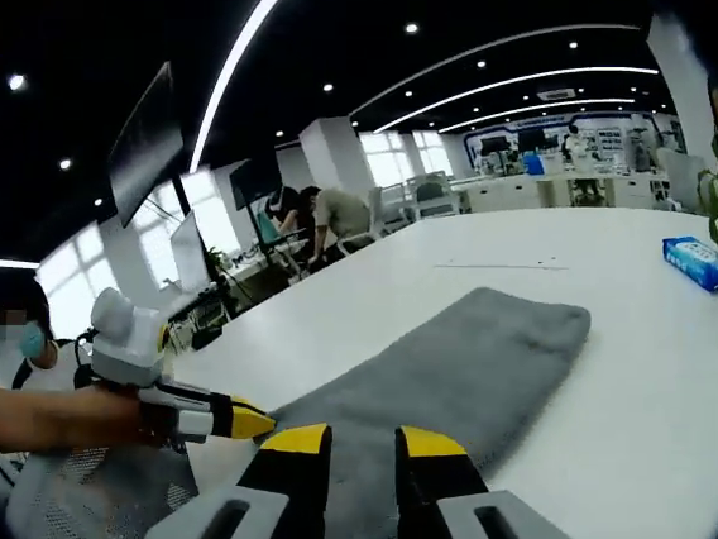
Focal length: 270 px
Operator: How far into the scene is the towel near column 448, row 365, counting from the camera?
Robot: 236 millimeters
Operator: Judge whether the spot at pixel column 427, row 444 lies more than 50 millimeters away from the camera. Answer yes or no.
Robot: yes
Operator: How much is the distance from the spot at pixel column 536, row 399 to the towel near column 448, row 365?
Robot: 96 millimeters
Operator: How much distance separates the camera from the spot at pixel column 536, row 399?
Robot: 157 millimeters
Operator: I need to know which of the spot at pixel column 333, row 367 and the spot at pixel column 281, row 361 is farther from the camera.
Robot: the spot at pixel column 281, row 361
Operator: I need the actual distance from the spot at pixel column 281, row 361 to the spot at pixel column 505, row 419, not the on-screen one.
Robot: 329 millimeters
